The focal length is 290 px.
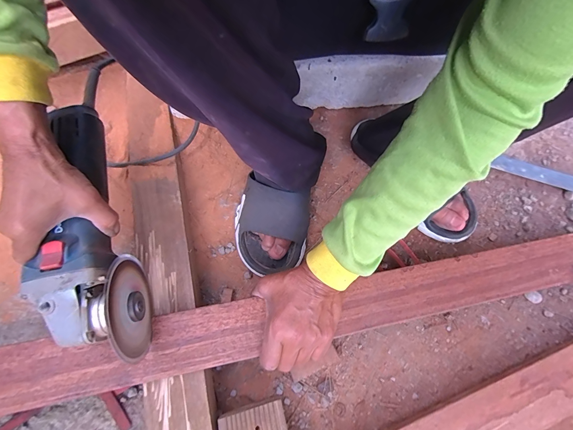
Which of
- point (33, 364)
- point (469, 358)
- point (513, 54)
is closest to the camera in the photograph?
point (513, 54)

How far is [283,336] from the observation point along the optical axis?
11.95 inches

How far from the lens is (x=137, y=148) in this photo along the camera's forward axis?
1.456 ft

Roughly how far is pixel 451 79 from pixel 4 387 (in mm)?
492

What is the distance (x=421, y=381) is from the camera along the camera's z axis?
1.214 ft

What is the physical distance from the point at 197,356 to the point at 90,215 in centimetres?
18.4

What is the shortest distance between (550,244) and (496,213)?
0.275 feet

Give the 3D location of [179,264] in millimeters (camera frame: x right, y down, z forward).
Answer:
(-137, 63, 370)

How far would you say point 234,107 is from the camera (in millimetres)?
213

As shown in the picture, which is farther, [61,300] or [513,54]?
[61,300]

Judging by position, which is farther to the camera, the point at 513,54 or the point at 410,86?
the point at 410,86

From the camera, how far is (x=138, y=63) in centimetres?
17.3

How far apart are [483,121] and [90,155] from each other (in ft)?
1.256

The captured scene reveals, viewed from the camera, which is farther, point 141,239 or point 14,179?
point 141,239

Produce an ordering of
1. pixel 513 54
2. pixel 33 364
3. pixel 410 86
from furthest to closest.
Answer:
1. pixel 410 86
2. pixel 33 364
3. pixel 513 54

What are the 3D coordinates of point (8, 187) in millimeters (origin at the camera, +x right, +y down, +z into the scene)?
(-244, -24, 255)

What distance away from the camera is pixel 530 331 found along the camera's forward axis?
0.399m

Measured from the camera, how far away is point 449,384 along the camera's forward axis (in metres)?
0.366

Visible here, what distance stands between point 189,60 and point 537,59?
207mm

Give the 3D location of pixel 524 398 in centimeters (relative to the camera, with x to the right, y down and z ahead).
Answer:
(28.1, 21.6, 34.2)

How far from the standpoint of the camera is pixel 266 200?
0.410 m

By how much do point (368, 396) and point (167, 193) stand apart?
0.377m

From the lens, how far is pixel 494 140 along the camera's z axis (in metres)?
0.214
